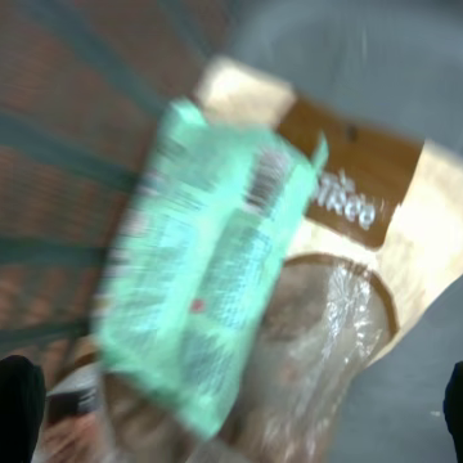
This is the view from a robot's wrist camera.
Horizontal alignment with the teal packet at (215, 212) requires moving which way, left or right? Tell me briefly. Answer: Going by the photo, left.
How far ahead along the tool axis is the teal packet at (215, 212) from the TCP? (Unit: mm) Tell me briefly. Answer: Something like 92 mm.
